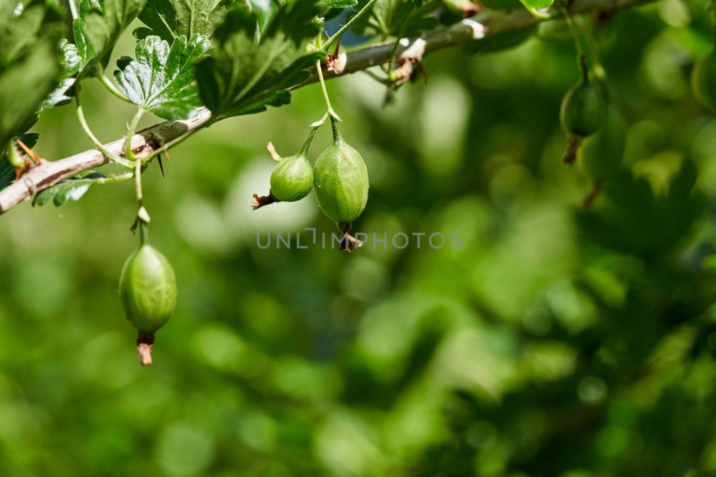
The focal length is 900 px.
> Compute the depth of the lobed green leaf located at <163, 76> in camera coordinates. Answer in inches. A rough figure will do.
6 inches
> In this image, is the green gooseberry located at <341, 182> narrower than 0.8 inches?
yes
